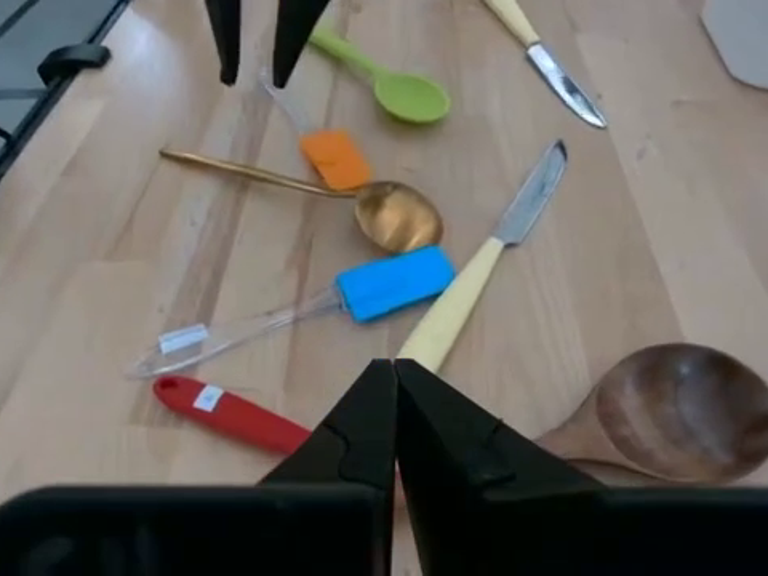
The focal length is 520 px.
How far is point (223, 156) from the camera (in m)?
0.363
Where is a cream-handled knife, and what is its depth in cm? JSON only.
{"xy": [485, 263], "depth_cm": 27.5}
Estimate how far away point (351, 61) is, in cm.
41.7
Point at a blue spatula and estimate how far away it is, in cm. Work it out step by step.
Position in the image: (396, 284)
Edges: (132, 374), (451, 263)
Size in the image = sqrt((451 - 132)**2 + (374 - 263)**2) = 338 px
Real size ~ 17.5 cm
Depth = focal length * real size / size in the image = 520 * 17.5 / 338 = 26.9 cm
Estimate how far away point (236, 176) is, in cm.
34.7
